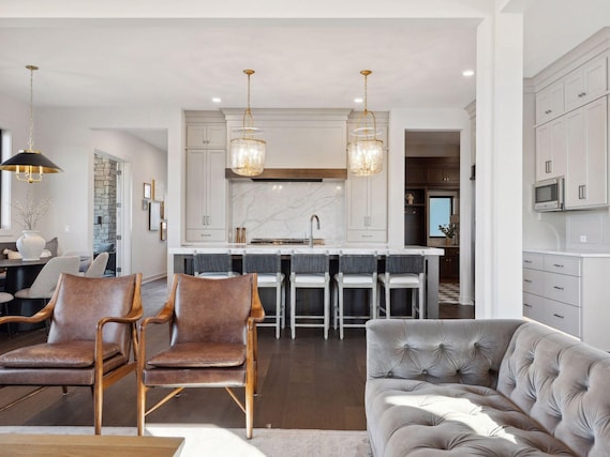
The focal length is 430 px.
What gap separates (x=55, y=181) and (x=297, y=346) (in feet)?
16.2

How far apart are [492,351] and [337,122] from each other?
5.22 meters

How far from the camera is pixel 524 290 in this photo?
16.4ft

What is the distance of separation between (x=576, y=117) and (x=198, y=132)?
5201mm

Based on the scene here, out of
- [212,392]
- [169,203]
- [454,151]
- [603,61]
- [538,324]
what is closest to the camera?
[538,324]

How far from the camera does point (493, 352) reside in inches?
80.1

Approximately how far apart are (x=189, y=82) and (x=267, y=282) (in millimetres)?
2880

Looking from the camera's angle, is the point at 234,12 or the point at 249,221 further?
the point at 249,221

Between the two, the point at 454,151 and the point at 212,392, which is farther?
the point at 454,151

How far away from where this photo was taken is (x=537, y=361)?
1708 mm

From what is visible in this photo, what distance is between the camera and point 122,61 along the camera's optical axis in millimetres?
4867

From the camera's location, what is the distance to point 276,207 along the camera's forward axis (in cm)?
715

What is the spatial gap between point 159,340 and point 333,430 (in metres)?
2.59

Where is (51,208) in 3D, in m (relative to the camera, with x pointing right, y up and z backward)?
(-3.91, 0.31, -6.76)

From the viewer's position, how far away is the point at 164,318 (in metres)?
2.59

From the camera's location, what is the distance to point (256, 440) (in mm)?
2276

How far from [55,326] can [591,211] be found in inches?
202

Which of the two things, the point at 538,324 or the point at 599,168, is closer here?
the point at 538,324

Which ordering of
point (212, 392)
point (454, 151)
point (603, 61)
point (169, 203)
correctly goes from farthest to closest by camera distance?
point (454, 151) > point (169, 203) > point (603, 61) > point (212, 392)

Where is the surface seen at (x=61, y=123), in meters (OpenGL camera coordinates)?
(-3.76, 1.62, -6.76)

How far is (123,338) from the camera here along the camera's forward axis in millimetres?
2684

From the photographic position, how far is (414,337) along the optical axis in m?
2.05

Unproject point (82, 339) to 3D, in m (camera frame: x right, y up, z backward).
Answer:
(-1.38, -0.69, -2.71)
